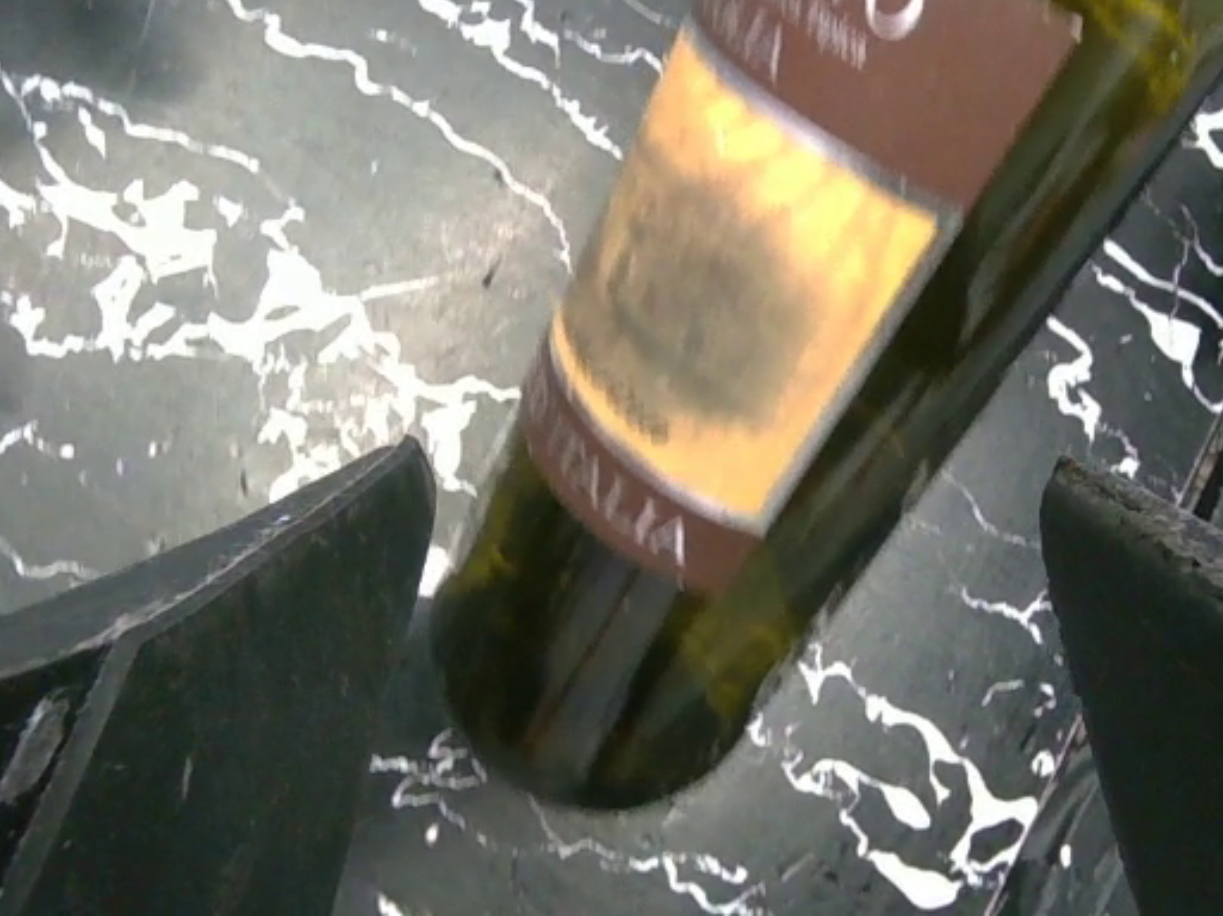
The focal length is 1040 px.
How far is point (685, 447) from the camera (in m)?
0.16
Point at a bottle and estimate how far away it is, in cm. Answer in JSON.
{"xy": [976, 10], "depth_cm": 12.4}
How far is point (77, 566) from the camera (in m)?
0.23
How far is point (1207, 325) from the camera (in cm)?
32.9
